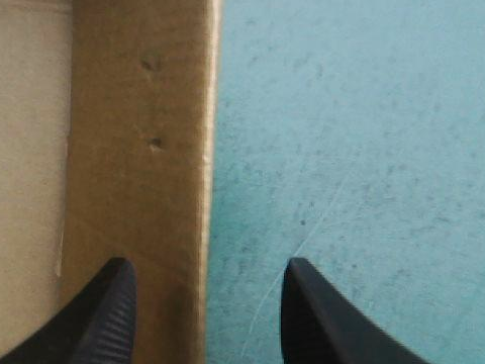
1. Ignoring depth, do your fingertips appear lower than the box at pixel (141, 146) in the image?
Yep.
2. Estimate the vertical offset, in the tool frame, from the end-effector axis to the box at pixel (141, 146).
The up/down offset of the box at pixel (141, 146) from the tool axis, in the gripper's own frame, is 1 inch up.
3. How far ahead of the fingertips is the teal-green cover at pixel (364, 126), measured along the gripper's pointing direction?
The along-axis distance from the fingertips to the teal-green cover at pixel (364, 126) works out to 5 inches.
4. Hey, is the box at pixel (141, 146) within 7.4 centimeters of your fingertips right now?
yep
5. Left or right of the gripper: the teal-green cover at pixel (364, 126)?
The teal-green cover at pixel (364, 126) is positioned to the gripper's right.
